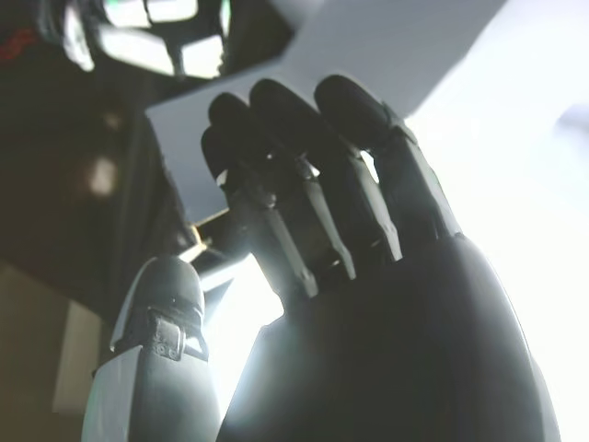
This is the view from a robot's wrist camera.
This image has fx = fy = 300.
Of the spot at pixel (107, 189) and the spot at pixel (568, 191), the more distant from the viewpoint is the spot at pixel (107, 189).
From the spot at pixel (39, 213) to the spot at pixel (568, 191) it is 1.068 metres.
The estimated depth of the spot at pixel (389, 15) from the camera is 0.216 metres.
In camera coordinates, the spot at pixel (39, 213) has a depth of 0.758 metres.
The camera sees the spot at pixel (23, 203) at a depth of 0.738 metres.
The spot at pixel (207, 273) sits 0.589 metres from the camera.
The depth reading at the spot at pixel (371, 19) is 0.228 metres.
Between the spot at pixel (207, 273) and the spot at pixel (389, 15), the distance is 0.511 metres.
